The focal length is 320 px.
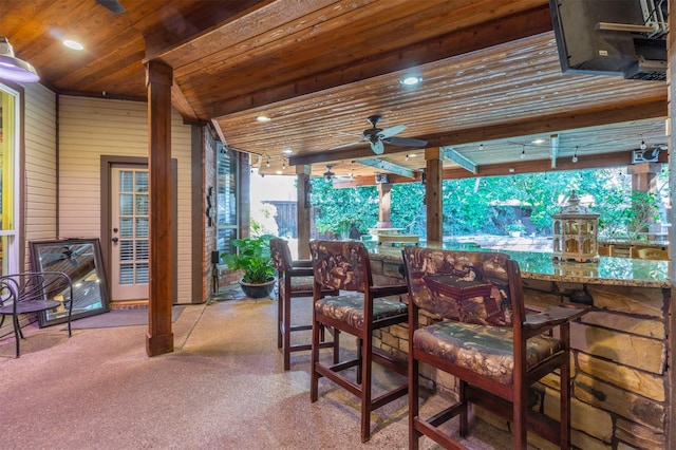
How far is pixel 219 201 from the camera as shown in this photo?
217 inches

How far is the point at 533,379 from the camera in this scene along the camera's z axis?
125 cm

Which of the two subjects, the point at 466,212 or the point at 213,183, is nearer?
the point at 213,183

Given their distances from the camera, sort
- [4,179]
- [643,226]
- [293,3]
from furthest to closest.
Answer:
[643,226] > [4,179] > [293,3]

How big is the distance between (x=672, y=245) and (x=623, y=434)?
40.1 inches

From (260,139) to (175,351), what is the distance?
326 cm

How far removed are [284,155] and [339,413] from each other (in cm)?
503

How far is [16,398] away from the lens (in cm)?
210

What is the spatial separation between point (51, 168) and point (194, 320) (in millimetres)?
2596

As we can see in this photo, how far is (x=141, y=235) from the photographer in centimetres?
436

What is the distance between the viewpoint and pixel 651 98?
11.4 feet

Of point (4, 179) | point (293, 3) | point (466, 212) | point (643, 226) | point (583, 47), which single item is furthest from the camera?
point (466, 212)

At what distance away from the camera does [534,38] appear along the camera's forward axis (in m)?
2.20

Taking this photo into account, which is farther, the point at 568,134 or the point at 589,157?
the point at 589,157

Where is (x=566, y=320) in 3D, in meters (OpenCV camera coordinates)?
(0.89, 0.37, 1.24)

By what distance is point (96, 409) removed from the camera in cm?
200

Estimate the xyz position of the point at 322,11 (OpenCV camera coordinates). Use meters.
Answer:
(-0.10, -1.40, 2.08)

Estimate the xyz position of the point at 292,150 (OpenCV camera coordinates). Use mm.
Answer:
(-837, -1357, 5781)

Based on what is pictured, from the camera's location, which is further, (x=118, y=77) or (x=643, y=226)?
(x=643, y=226)

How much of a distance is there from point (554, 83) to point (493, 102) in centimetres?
60

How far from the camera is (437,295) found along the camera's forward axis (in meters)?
1.28

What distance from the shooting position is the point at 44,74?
11.9 ft

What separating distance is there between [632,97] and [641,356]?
3.39m
